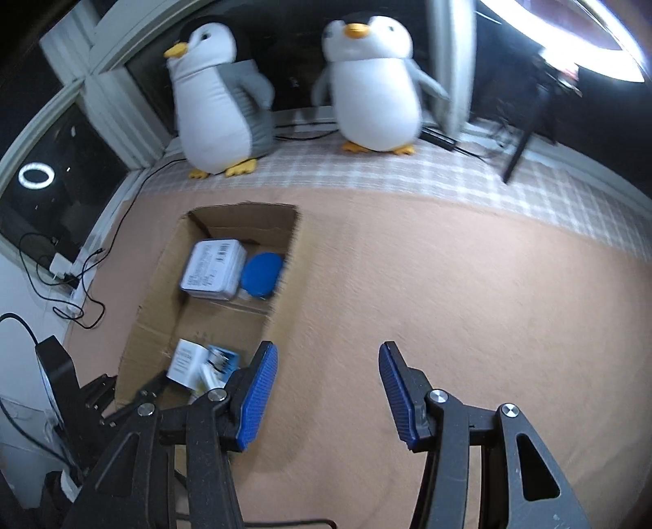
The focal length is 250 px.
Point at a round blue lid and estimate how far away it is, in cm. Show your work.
Position in the image: (261, 272)
Opposite edges: (252, 295), (268, 252)
Apparent size = √((268 - 252)² + (295 - 252)²) = 46 px
Actual size ≈ 4.8 cm
Distance from the camera = focal length · actual size / apparent size = 250 · 4.8 / 46 = 26.1 cm
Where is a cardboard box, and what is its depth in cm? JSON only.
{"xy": [168, 316], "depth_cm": 26.2}
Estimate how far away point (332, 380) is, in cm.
21.6
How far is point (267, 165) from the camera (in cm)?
37.2
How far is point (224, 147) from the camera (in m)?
0.34
